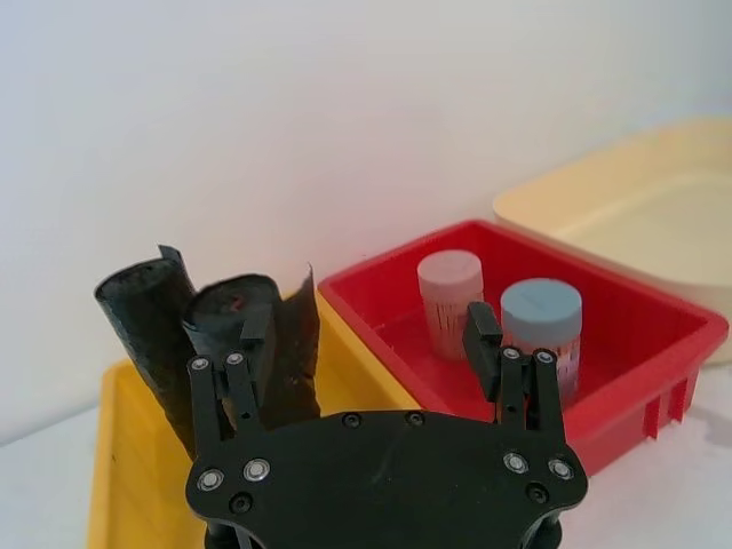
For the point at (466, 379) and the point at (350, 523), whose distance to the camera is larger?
point at (466, 379)
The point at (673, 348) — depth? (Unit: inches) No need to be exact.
10
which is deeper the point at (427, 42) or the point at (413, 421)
point at (427, 42)
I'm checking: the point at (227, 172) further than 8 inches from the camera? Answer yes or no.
yes
